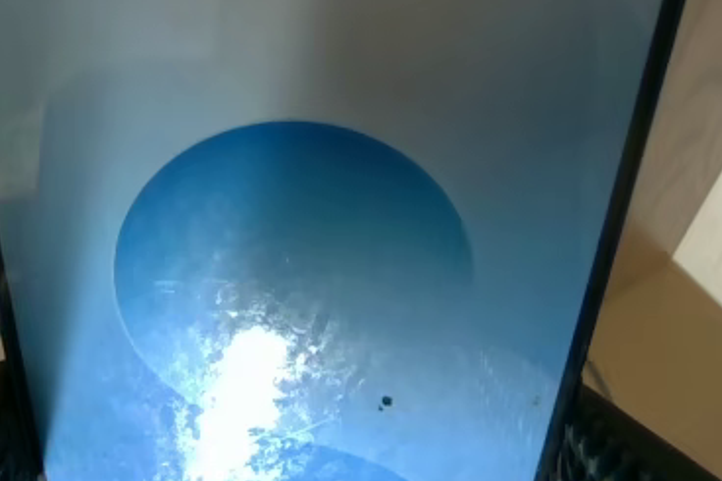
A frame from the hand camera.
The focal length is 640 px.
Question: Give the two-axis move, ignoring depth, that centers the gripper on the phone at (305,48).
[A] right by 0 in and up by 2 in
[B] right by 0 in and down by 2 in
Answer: A

